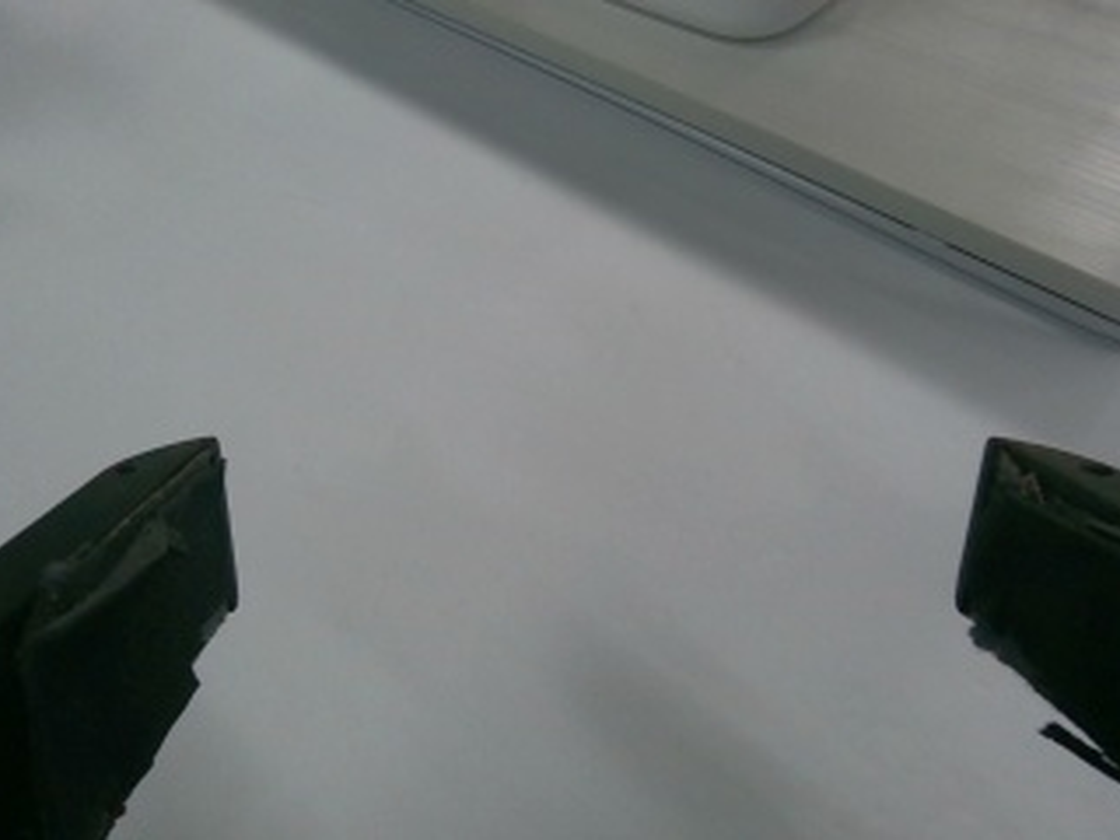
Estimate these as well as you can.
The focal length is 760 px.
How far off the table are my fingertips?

I'd estimate 6.5cm.

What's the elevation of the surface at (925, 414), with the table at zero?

Its height is 0.0cm.

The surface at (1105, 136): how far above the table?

Its height is 1.6cm.

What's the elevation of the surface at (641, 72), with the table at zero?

Its height is 1.6cm.

